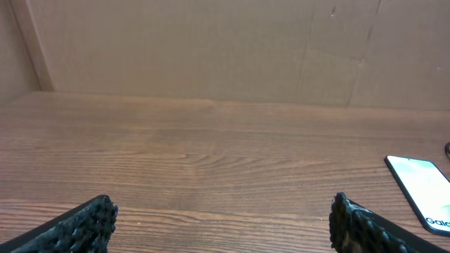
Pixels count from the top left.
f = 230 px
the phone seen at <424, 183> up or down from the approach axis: Down.
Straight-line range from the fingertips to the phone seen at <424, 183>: 405 mm.
